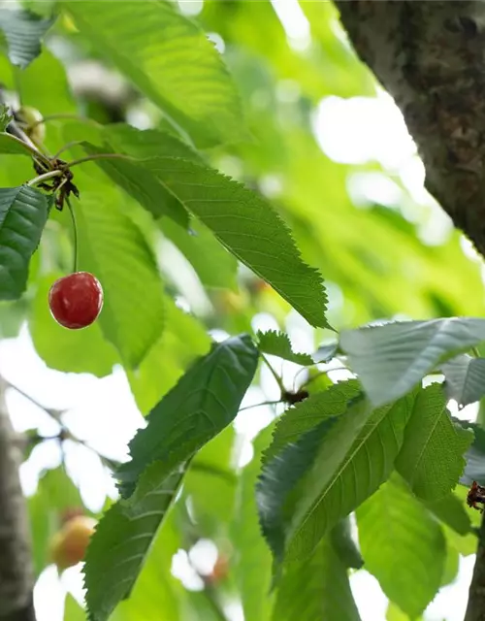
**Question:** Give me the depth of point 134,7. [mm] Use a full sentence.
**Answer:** The depth of point 134,7 is 517 mm.

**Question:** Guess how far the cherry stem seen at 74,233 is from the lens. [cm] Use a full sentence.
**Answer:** The estimated depth of the cherry stem seen at 74,233 from the camera is 50.5 cm.

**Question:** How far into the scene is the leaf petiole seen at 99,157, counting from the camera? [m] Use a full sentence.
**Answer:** Seen from the camera, the leaf petiole seen at 99,157 lies at a depth of 0.460 m.

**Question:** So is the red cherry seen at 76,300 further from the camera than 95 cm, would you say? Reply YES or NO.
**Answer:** NO

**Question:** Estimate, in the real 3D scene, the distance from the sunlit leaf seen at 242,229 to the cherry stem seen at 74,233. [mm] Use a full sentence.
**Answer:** The distance separating the sunlit leaf seen at 242,229 and the cherry stem seen at 74,233 is roughly 110 mm.

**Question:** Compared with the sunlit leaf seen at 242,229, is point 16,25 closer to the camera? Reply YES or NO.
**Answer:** NO

